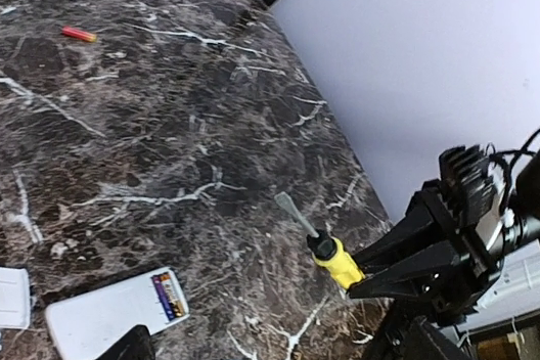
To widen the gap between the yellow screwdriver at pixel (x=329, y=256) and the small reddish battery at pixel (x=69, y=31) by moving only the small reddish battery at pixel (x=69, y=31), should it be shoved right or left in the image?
left
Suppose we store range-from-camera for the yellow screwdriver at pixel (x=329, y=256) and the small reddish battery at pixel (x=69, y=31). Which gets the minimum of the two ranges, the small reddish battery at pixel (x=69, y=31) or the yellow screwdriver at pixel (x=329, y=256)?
the yellow screwdriver
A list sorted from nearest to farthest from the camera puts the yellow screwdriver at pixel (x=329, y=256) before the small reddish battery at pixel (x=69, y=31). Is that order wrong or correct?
correct
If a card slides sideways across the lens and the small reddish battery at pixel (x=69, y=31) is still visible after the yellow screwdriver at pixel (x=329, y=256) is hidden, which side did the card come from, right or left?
right
